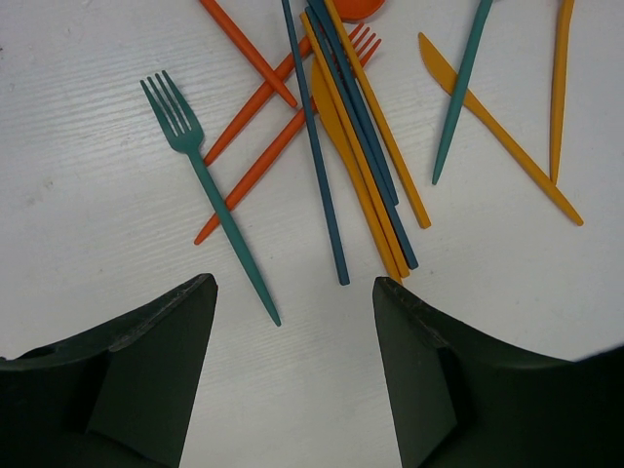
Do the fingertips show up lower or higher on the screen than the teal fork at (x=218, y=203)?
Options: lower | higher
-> lower
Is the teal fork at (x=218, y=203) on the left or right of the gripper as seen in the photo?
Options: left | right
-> left
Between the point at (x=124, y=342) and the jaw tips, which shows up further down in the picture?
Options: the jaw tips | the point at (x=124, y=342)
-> the point at (x=124, y=342)
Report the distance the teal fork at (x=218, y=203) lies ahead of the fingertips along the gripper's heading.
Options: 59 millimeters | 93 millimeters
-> 93 millimeters
